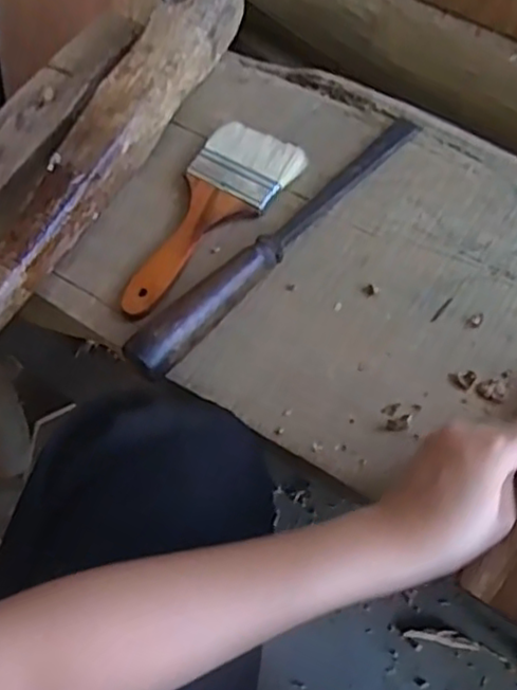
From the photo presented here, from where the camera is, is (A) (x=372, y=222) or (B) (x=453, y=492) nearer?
(B) (x=453, y=492)

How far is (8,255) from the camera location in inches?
20.76

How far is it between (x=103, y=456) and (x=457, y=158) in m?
0.357

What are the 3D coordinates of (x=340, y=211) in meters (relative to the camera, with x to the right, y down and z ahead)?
(0.064, -0.099, 0.563)

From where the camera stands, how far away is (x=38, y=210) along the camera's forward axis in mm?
540

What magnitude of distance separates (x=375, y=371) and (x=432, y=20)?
0.462m

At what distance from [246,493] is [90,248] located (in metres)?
0.234

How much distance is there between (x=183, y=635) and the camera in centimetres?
35.2

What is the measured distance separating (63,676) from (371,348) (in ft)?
1.000

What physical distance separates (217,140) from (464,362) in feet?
0.857

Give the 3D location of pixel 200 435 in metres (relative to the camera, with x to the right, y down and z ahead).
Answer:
(-0.038, 0.060, 0.456)

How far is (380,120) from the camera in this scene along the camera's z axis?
60.3cm

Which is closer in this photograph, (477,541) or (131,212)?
(477,541)

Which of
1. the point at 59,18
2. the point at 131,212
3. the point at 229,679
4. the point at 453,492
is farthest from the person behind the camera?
the point at 59,18

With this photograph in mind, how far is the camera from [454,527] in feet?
1.235

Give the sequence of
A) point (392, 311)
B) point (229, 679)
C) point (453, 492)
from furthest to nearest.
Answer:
point (392, 311) → point (229, 679) → point (453, 492)

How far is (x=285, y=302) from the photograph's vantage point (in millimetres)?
537

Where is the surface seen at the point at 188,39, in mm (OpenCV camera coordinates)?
(-53, -228, 590)

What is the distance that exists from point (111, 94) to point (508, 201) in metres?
0.310

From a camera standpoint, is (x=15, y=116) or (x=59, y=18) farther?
(x=59, y=18)

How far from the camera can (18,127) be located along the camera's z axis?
60.2 cm

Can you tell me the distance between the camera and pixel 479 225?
552 millimetres

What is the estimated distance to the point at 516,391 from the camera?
486 millimetres
